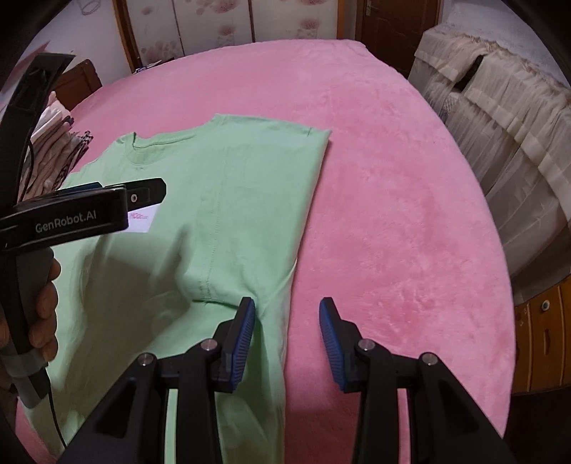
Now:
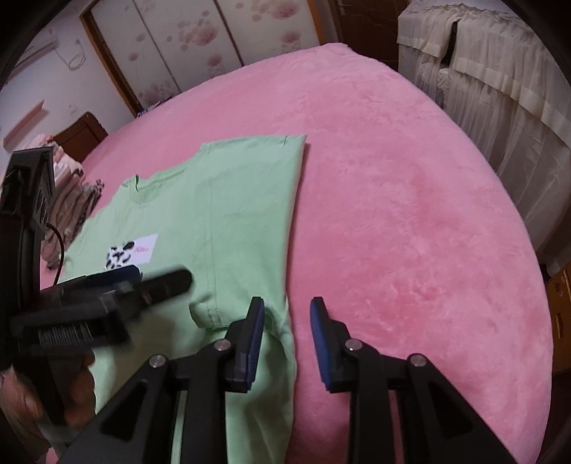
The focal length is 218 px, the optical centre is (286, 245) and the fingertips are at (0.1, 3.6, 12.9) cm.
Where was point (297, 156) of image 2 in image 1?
[320, 150]
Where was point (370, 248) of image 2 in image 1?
[384, 257]
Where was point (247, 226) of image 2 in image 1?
[260, 209]
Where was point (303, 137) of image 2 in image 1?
[328, 133]
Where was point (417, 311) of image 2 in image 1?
[418, 317]
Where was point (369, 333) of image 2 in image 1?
[380, 332]
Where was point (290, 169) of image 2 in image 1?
[311, 161]
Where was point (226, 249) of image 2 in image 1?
[234, 226]
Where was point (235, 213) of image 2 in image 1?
[248, 193]
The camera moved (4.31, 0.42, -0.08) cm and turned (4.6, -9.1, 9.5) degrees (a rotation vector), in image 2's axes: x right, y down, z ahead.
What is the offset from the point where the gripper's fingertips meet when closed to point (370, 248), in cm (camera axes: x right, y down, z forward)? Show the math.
In image 1: (384, 257)
Lens distortion: too large to triangulate
Depth by eye ≈ 14.2 cm
Right of the camera ≈ 5.7 cm
Down from the camera ≈ 0.2 cm
Offset = (right, down, depth) - fingertips = (5.7, 0.2, 14.2) - (0.1, 3.6, 12.9) = (5.6, -3.4, 1.3) cm
Is that point where the fingertips would close? no
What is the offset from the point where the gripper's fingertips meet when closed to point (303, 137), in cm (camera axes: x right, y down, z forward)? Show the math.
In image 1: (328, 133)
Lens distortion: noticeable, but triangulation still works here
With the camera's turn undone = (328, 133) rotated by (-4.6, 9.1, -9.5) degrees = (345, 142)
Parallax in x = 345 - 303 = 42 px
Pixels from centre = 345 - 286 = 59 px
Depth = (focal length · move right - pixels from centre · move ahead) / parallax = (218 · 4.31 - 59 · (-0.08)) / 42 = (939.58 - (-4.72)) / 42 = 944.3 / 42 = 22.5 cm
Right of the camera ≈ 1.9 cm
Down from the camera ≈ -12.2 cm
Offset = (right, down, depth) - fingertips = (1.9, -12.2, 22.5) - (0.1, 3.6, 12.9) = (1.8, -15.8, 9.6) cm
Is that point where the fingertips would close? no
